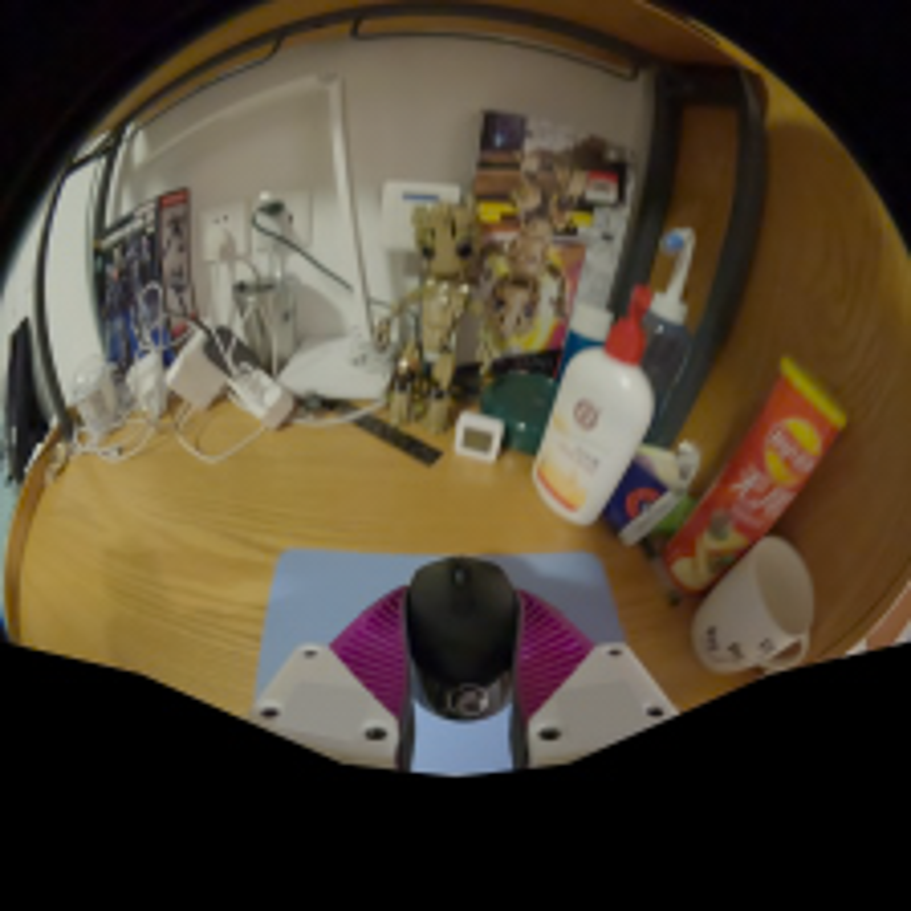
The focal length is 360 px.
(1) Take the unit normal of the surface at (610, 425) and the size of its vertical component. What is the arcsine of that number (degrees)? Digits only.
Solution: 0
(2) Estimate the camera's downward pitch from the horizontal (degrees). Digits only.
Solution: 43
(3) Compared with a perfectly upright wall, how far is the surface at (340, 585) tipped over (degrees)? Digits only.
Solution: 89
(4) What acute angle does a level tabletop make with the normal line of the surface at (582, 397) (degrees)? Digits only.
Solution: 1
